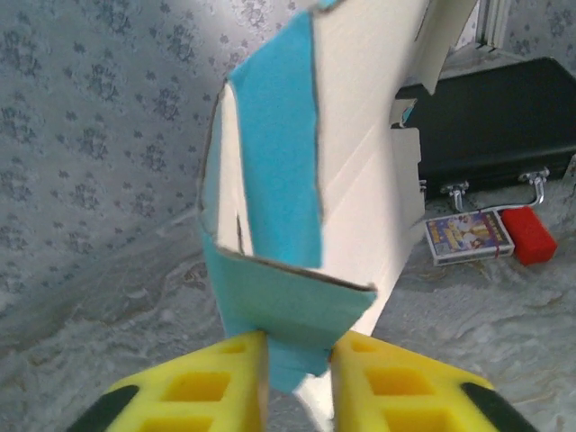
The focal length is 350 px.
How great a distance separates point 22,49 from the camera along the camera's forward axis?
0.40m

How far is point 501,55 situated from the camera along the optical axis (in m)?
0.71

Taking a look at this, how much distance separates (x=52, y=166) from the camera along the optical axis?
1.581 feet

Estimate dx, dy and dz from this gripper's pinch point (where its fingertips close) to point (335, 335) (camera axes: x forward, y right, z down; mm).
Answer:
(-13, 8, -8)

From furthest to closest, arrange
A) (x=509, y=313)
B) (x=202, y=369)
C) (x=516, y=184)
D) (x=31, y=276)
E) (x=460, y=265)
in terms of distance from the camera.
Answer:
(x=31, y=276) → (x=516, y=184) → (x=460, y=265) → (x=509, y=313) → (x=202, y=369)

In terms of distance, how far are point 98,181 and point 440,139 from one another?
494mm

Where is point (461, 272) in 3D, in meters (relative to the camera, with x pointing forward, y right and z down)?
(0.411, 0.197, 0.065)

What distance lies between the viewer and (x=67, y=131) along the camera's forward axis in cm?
46.8

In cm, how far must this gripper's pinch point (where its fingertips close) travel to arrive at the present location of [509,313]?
36.3

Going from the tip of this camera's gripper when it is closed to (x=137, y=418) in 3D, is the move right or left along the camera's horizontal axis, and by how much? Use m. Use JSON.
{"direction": "left", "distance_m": 0.026}

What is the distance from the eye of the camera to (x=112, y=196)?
0.55 m

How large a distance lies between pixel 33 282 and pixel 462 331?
2.053 feet

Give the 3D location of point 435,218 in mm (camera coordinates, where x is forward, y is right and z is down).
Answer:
(469, 190, 2)

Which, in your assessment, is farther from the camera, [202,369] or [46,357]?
[46,357]

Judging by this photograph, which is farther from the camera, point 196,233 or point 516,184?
point 196,233

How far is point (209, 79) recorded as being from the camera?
20.61 inches

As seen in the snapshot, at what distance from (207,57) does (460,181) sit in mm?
389

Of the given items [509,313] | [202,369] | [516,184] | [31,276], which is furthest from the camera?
[31,276]

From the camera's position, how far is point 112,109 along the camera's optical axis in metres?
0.48

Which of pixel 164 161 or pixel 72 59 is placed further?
pixel 164 161

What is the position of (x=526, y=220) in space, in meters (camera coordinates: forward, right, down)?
(0.400, 0.267, 0.004)

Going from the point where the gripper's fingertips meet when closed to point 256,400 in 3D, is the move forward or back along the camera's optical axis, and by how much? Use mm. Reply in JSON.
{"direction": "back", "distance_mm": 22}

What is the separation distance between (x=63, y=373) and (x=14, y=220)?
0.22m

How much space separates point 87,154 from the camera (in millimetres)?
496

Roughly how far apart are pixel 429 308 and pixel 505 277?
92 mm

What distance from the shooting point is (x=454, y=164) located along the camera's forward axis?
1.441ft

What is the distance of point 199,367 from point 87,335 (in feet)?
1.67
